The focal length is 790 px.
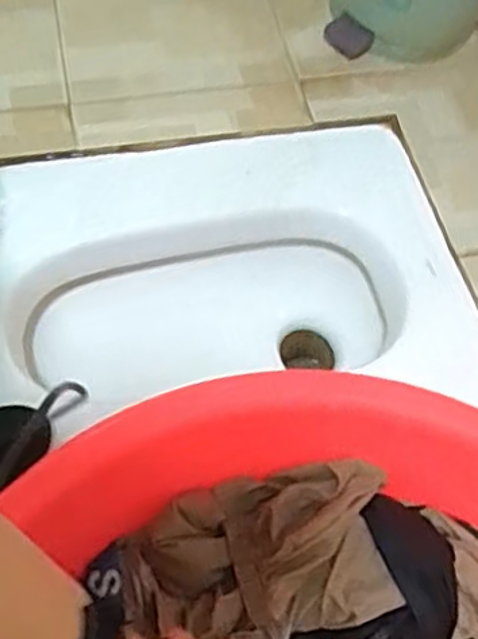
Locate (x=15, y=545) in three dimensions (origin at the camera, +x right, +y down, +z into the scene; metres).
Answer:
(-0.094, 0.095, 0.340)

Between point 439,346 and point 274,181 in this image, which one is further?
point 274,181

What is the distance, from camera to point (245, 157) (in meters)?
0.960

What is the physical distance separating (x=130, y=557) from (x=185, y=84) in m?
0.600

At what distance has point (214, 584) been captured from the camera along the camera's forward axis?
25.50 inches

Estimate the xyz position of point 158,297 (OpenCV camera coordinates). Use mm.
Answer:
(-102, -28, 999)

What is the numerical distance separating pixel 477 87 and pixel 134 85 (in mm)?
453

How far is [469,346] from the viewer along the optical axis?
860 millimetres

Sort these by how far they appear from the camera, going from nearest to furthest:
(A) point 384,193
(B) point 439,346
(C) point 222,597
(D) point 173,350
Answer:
1. (C) point 222,597
2. (B) point 439,346
3. (A) point 384,193
4. (D) point 173,350

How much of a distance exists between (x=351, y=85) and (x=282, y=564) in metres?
0.646

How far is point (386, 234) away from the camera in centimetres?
93.4

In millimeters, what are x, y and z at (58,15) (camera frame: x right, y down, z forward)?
(-240, -404, 1020)

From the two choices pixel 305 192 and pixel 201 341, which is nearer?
pixel 305 192

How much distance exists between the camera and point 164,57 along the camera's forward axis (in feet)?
3.323

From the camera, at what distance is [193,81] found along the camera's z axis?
100.3 centimetres

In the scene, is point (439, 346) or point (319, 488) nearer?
point (319, 488)

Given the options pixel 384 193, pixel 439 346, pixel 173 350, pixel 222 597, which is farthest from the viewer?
pixel 173 350

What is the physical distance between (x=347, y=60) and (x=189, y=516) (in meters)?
0.667

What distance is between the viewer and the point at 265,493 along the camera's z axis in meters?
0.676

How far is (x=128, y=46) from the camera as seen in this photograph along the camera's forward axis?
101.0cm

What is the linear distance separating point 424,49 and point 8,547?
2.932ft

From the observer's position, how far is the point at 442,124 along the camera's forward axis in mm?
1003

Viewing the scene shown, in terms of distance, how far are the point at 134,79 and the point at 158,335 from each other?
12.99 inches
